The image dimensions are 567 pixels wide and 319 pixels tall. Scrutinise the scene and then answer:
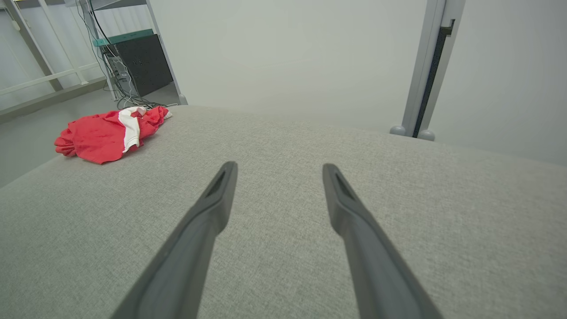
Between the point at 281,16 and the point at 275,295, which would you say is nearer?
the point at 275,295

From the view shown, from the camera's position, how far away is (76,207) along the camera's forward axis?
270 mm

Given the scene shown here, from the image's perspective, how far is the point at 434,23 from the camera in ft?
1.46

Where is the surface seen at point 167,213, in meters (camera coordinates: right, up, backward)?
(-0.127, -0.063, -0.238)

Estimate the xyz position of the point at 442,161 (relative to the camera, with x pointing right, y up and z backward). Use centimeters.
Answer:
(21.0, -0.5, -27.5)

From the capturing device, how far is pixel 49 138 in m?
1.50

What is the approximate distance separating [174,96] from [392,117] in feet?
5.85

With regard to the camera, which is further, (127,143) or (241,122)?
(241,122)

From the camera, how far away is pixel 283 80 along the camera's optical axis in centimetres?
71.6

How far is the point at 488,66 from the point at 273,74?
21.76 inches

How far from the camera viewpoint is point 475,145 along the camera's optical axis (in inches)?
20.29

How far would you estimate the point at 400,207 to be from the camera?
0.21 metres

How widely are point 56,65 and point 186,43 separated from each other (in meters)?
2.40

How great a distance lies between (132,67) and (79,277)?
2069mm

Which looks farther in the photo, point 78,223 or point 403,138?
point 403,138

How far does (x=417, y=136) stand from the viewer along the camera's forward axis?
583 mm

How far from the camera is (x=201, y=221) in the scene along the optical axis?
73mm

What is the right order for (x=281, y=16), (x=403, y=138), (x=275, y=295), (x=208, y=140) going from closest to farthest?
1. (x=275, y=295)
2. (x=403, y=138)
3. (x=208, y=140)
4. (x=281, y=16)

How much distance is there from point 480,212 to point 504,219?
0.064ft

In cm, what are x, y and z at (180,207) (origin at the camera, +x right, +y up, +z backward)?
(-11.4, -5.7, -24.4)

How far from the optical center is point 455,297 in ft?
0.47

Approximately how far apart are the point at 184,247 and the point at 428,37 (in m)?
0.61

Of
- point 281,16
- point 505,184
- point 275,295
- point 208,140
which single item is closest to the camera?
point 275,295
